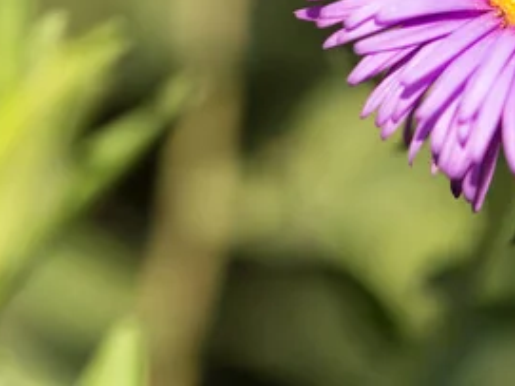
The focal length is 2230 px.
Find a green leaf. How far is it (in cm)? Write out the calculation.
Location: (124, 143)
Edge pixels: (65, 213), (187, 80)
Size in pixels = sqrt((187 - 65)^2 + (213 - 80)^2) = 180 px
Physical size: about 1.4 cm
Depth = focal length * physical size / size in pixels = 2230 * 1.4 / 180 = 17.3 cm
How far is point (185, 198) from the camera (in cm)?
21.5
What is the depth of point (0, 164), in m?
0.16
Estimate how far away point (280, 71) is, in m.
0.23
